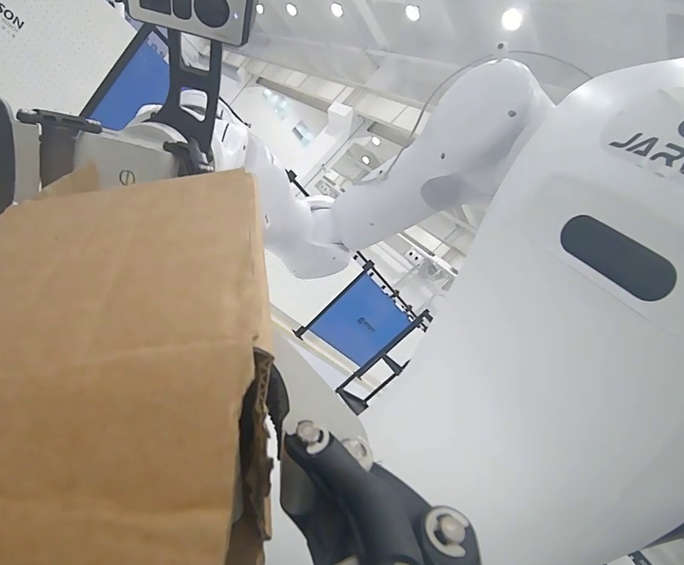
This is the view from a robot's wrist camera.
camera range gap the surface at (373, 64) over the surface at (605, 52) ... 1.86 metres
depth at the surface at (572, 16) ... 4.66 metres
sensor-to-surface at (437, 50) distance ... 5.84 metres
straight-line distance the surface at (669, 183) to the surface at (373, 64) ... 7.21 metres
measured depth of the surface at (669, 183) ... 0.23 metres
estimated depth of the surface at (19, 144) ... 0.16 metres
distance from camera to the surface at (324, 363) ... 4.20 metres
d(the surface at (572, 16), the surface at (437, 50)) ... 1.66 metres
